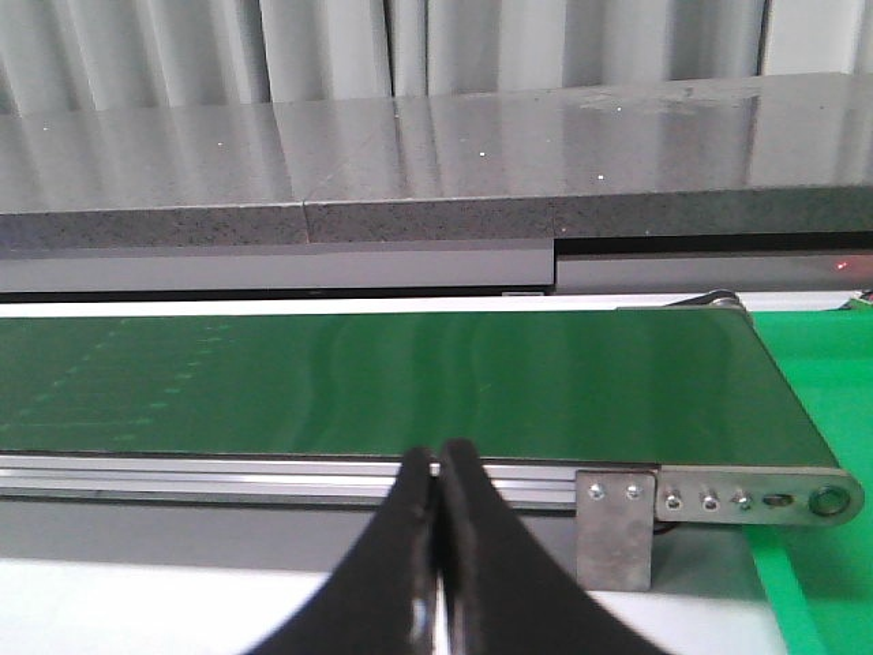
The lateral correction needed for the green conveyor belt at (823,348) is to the right.
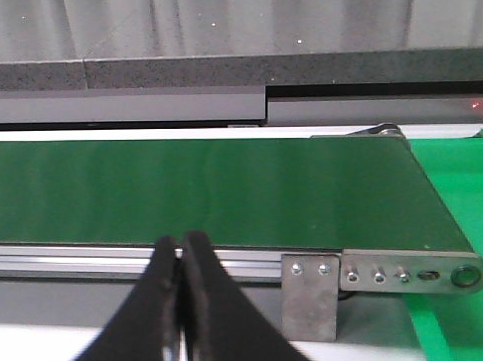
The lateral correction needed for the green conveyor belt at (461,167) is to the right.
